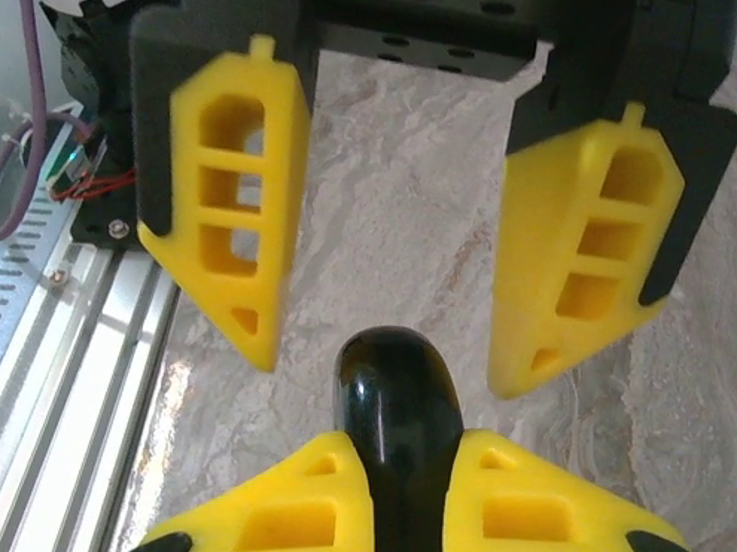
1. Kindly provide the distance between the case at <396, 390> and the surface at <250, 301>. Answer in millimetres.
about 35 mm
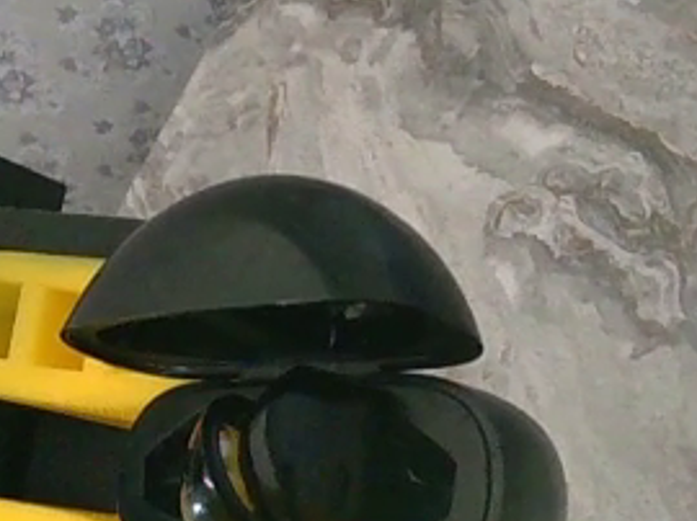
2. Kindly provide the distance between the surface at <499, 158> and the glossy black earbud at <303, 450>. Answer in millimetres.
about 364 mm
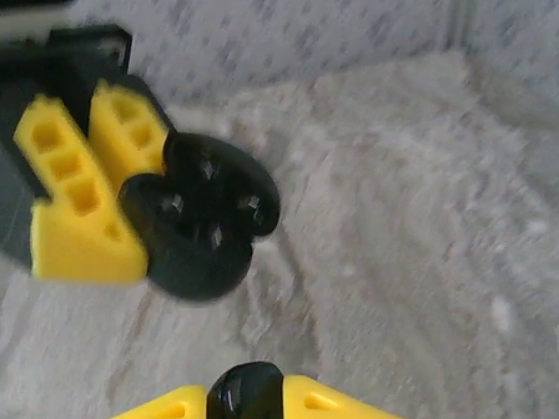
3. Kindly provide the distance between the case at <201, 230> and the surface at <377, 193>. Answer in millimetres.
about 351 mm
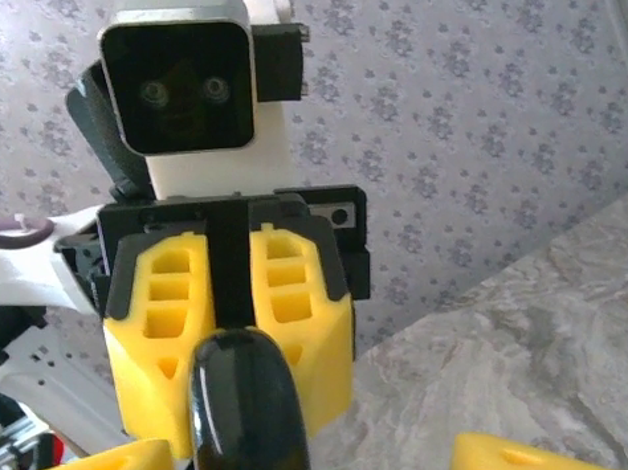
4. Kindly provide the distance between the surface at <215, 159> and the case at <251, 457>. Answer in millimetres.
about 119 mm
